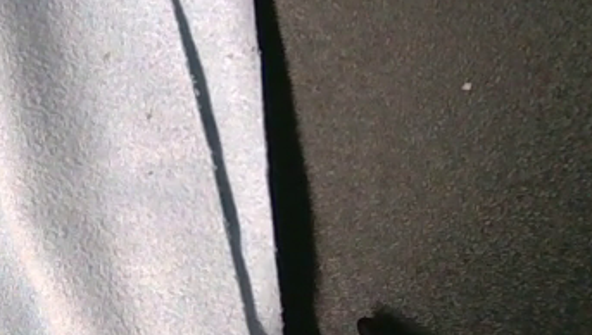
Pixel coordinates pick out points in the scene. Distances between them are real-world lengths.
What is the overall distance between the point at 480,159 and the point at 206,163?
3.1 centimetres

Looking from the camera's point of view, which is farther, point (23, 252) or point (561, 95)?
point (23, 252)

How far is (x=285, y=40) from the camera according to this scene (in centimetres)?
8.5

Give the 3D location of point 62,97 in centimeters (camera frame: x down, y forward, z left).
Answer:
(-0.9, 9.2, 3.0)

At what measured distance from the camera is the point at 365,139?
0.085m

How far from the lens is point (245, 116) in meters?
0.087

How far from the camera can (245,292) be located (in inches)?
3.61

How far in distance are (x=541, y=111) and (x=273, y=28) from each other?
0.029 metres

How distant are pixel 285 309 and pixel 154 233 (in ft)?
0.062

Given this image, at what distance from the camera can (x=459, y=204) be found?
0.083 m

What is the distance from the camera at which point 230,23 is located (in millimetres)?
85

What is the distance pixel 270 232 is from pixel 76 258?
0.027 m

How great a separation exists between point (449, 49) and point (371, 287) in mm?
28

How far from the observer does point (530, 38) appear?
7.6cm

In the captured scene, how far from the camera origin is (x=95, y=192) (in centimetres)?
9.4

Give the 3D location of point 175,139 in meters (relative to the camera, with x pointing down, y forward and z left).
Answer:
(-0.003, 0.090, 0.015)

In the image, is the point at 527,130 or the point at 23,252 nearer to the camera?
the point at 527,130

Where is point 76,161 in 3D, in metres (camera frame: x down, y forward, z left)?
(-0.001, 0.093, 0.028)

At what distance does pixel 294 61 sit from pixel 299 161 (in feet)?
0.038

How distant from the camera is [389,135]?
8.4cm
